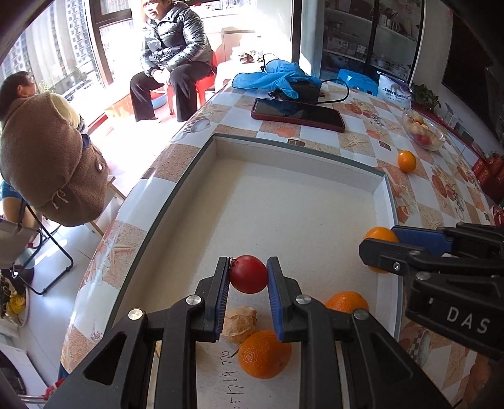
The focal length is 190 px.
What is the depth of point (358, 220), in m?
0.180
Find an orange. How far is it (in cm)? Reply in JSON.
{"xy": [264, 354], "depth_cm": 9.0}
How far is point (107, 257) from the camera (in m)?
0.155
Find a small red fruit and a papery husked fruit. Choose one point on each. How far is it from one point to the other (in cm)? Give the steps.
Small red fruit: at (248, 274), depth ≈ 10.8 cm
Papery husked fruit: at (239, 323), depth ≈ 11.0 cm
Gap in the image plane ≈ 3.6 cm
Depth gap = 11.0 − 10.8 = 0.2 cm
Total distance = √(gap in the image plane² + depth gap²) = √(3.6² + 0.2²) = 3.6 cm
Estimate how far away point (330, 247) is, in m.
0.165
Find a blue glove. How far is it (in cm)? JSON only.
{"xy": [267, 79], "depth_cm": 31.6}
